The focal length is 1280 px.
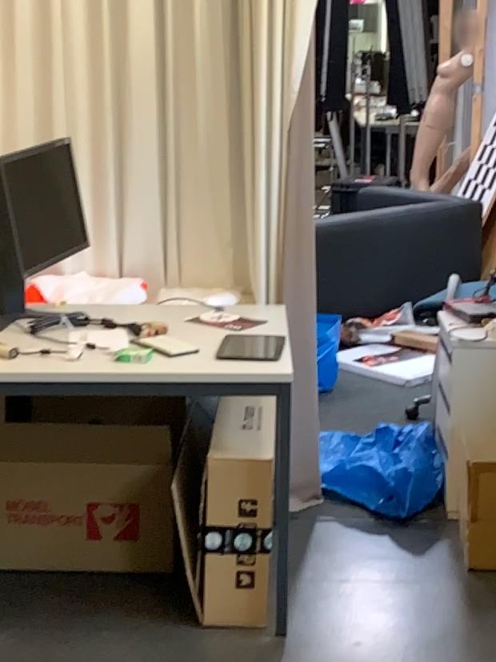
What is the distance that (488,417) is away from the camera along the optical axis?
4.13 m

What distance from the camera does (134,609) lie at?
360 cm

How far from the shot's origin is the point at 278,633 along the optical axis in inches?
137

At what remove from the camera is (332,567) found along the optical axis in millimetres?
3870

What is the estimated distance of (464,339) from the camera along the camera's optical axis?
4214 mm

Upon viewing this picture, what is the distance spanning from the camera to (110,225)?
4.42 m

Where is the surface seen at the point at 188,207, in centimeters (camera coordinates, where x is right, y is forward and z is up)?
(-21, 441, 43)

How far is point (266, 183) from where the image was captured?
14.1 ft

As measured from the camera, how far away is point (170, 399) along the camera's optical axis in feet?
11.6

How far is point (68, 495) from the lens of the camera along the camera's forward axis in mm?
3827
